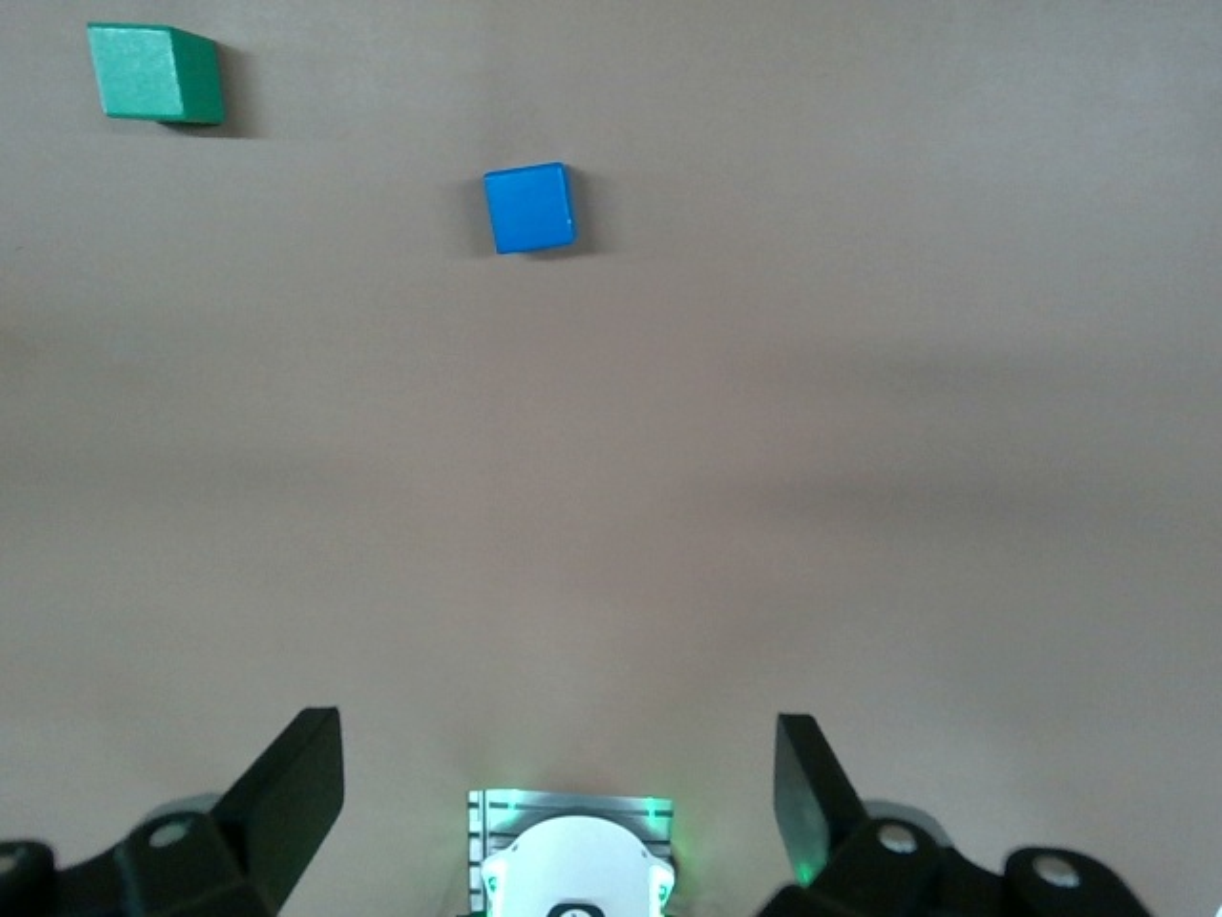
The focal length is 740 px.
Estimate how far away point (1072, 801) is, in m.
0.692
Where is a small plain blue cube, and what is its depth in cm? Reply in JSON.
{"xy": [529, 207], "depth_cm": 46.2}
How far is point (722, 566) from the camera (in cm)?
60.5
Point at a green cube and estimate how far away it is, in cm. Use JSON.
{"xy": [157, 73], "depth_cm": 43.2}
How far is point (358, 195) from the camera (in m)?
0.504
